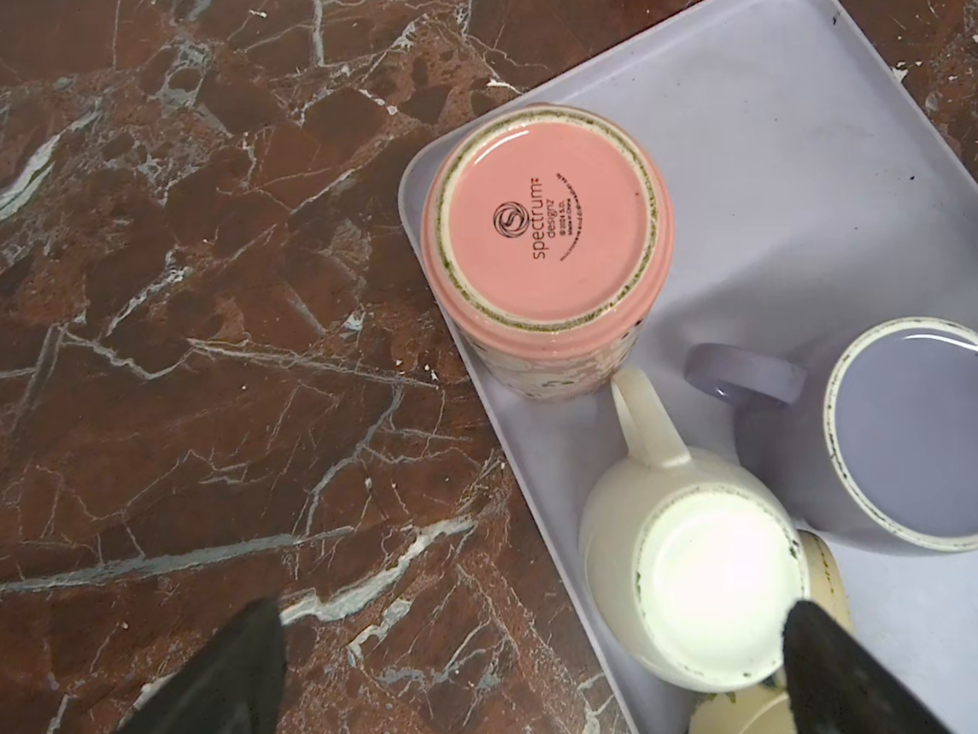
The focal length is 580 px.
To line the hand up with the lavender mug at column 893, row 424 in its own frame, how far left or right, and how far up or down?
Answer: 0.126 m to the right; 0.036 m down.
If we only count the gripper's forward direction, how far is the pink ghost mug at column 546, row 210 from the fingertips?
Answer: 0.127 m.
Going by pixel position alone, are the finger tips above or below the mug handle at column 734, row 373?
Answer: Below.
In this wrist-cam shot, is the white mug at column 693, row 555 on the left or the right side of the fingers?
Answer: Right.
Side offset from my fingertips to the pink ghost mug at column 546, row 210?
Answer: 0.004 m to the right.
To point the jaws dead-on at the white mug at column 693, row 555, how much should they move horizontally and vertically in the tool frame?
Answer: 0.049 m to the right; 0.054 m down.
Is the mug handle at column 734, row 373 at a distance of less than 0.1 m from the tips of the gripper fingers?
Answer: No.
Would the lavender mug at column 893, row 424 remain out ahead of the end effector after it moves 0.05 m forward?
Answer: Yes.
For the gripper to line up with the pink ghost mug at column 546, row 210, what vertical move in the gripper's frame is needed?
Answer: 0.028 m up.
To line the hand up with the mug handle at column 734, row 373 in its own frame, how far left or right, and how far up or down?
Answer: 0.083 m to the right; 0.041 m down.
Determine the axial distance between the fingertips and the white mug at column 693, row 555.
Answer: 0.064 m.
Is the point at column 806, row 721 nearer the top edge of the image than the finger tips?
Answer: No.
